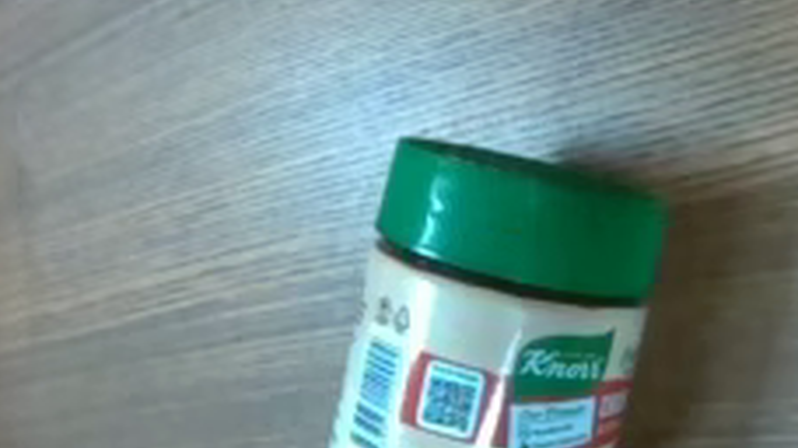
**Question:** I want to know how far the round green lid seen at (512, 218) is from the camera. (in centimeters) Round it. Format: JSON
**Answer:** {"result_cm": 24}

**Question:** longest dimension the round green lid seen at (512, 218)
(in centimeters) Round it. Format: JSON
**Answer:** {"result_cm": 6}

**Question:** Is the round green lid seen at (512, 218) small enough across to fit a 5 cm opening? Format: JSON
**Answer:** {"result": true}

